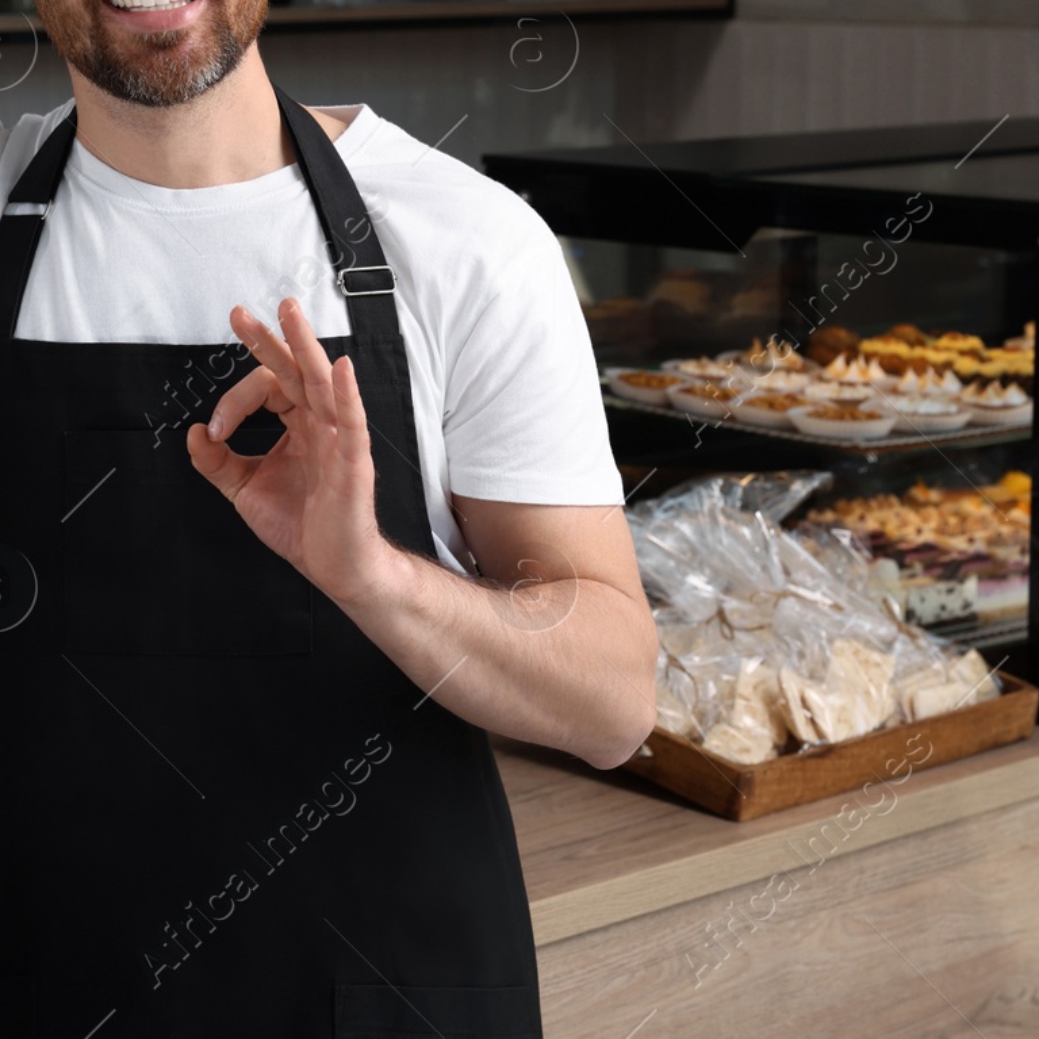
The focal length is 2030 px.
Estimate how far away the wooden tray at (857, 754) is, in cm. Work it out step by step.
Edge pixels: (625, 770), (1037, 707)
Physical size ≈ 38.9 cm
Size in pixels = sqrt((1037 - 625)^2 + (770 - 707)^2) = 417 px
Distance from the camera = focal length * physical size / size in pixels = 2030 * 38.9 / 417 = 189.4 cm
